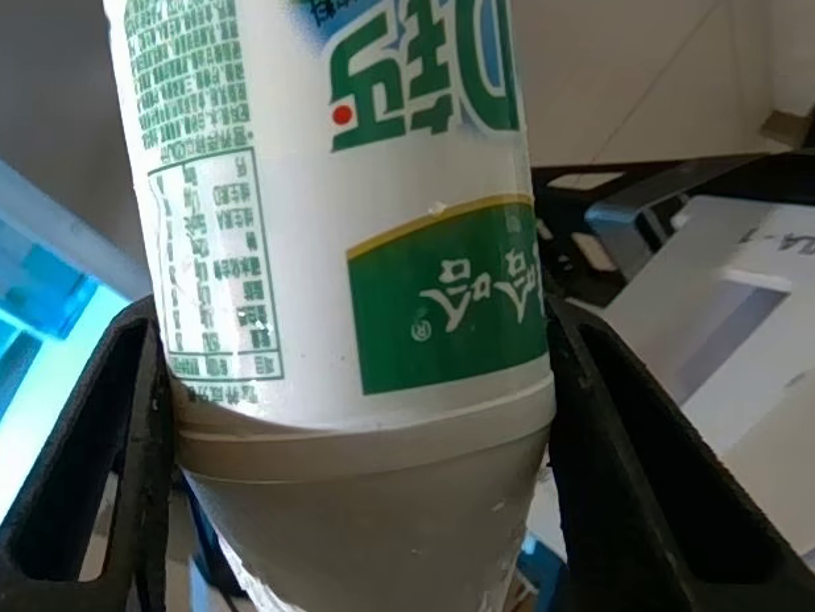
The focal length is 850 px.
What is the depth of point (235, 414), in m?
0.108
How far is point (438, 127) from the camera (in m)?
0.100
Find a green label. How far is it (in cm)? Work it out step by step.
Pixel: (452, 305)
Opposite edges: (434, 216), (461, 379)
Size in pixels = √((461 - 434)² + (379 - 216)²) = 165 px
True size ≈ 2.0 cm
Distance = focal length · true size / size in pixels = 850 · 2.0 / 165 = 10.3 cm
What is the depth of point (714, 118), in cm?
167.3
